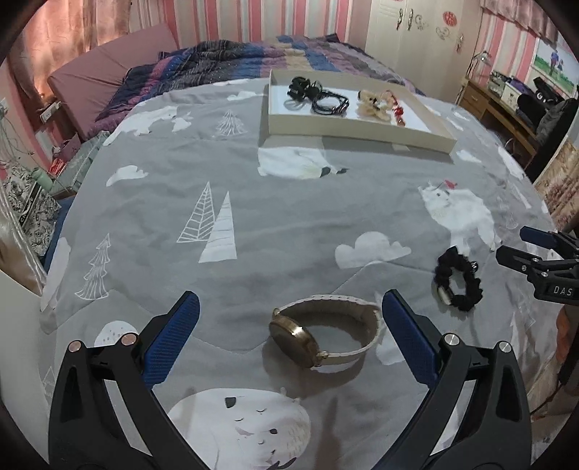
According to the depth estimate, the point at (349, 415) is 12.2cm from the camera.
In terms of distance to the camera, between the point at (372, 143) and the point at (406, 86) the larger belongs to the point at (406, 86).
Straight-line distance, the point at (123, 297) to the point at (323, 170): 26.0cm.
